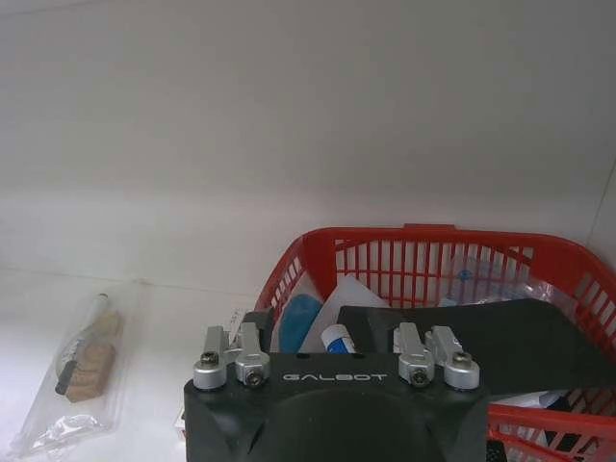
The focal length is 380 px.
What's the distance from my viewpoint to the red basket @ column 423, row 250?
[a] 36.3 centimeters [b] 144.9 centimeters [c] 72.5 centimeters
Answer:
a
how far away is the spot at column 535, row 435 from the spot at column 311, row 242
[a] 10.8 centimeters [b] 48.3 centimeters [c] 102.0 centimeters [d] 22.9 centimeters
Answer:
d
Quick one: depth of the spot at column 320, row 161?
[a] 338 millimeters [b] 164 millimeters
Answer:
a
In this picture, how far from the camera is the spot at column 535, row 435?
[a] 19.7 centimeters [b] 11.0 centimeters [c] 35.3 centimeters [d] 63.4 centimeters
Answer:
a
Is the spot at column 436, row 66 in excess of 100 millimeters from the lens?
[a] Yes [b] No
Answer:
a
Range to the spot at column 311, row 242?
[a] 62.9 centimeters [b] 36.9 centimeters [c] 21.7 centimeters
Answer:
b
